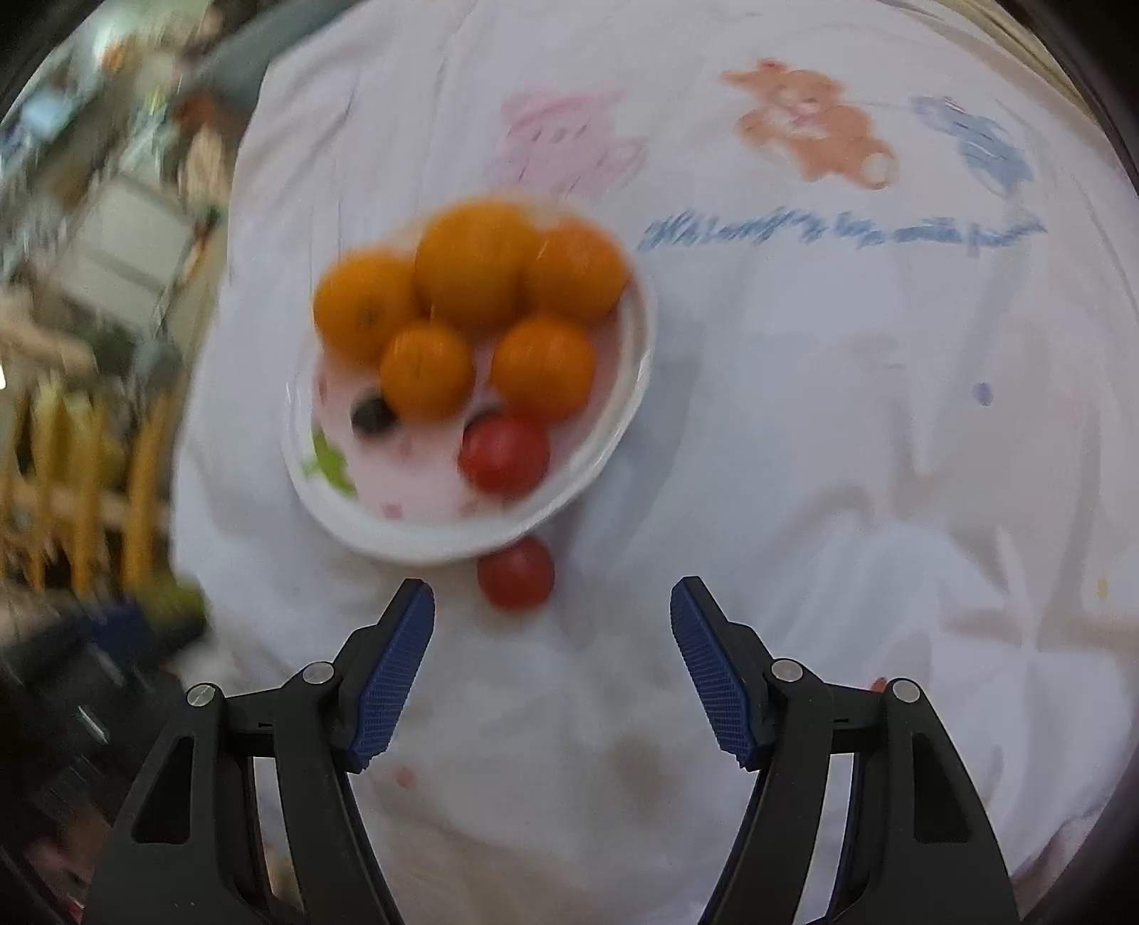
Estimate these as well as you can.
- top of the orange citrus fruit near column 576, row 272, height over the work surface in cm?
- about 3.5 cm
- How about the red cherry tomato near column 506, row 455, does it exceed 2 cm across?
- yes
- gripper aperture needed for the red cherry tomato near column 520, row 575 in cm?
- about 3.0 cm
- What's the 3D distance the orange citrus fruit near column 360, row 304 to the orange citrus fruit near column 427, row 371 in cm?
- about 5.0 cm
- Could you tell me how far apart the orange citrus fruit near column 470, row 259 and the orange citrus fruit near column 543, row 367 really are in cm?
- about 6.2 cm
